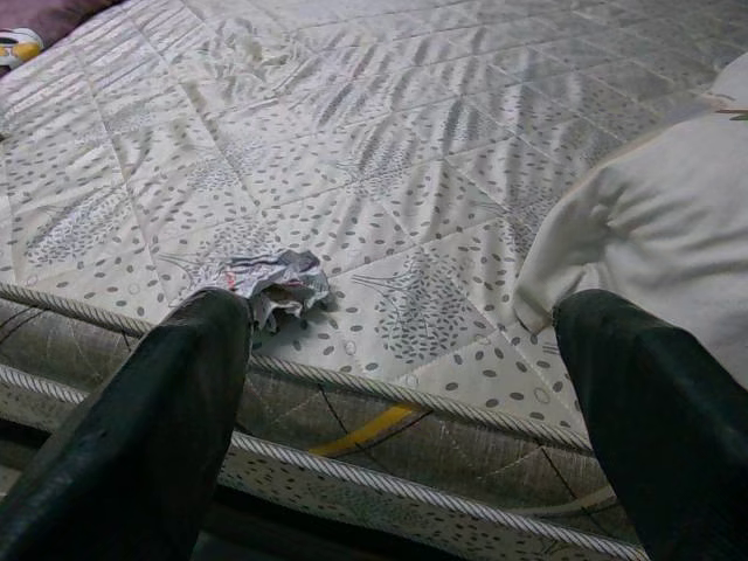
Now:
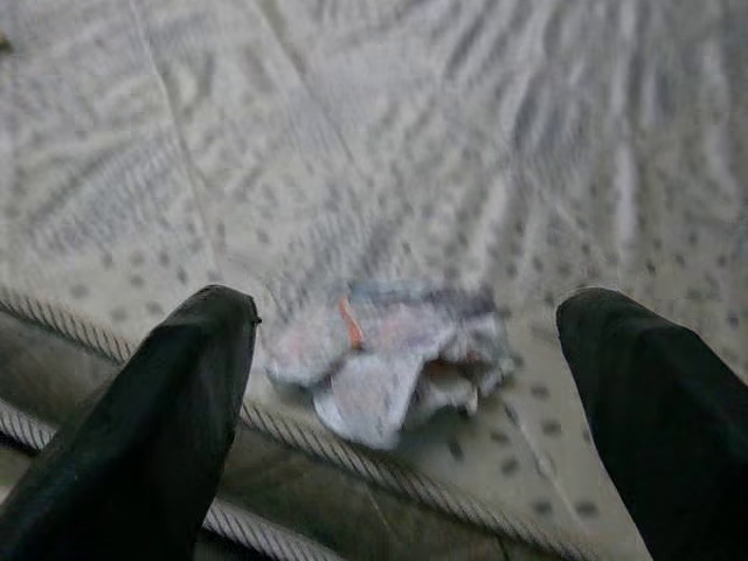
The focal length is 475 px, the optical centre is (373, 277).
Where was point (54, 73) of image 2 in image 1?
[35, 152]
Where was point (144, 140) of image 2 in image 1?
[102, 190]
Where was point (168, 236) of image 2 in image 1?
[120, 247]
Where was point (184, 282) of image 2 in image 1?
[131, 272]
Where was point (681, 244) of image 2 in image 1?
[463, 220]
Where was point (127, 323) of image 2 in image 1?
[95, 298]
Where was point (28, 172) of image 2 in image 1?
[23, 217]
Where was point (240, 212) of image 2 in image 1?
[168, 228]
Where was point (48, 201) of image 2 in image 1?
[38, 234]
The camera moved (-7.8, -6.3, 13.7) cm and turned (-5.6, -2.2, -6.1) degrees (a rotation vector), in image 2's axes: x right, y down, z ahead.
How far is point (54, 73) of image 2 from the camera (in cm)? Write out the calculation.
Same point in image 1: (35, 152)
Lens distortion: small
Without the rotation = (35, 152) rotated by (5.6, 2.2, 6.1) degrees = (68, 70)
Disparity in x = 68 - 54 = 14 px
Pixels from centre = 68 - 373 = -305 px
Depth = (focal length * move right - pixels from centre * move ahead) / disparity = (475 * (-7.8) - (-305) * 13.7) / 14 = (-3705 - (-4178.5)) / 14 = 473.5 / 14 = 33.8 cm
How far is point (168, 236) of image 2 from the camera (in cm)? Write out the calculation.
Same point in image 1: (120, 247)
Lens distortion: small
Without the rotation = (120, 247) rotated by (5.6, 2.2, 6.1) degrees = (147, 175)
Disparity in y = 175 - 236 = -61 px
Pixels from centre = 175 - 277 = -102 px
Depth = (focal length * move down - pixels from centre * move ahead) / disparity = (475 * (-6.3) - (-102) * 13.7) / (-61) = (-2992.5 - (-1397.4)) / (-61) = -1595.1 / (-61) = 26.1 cm
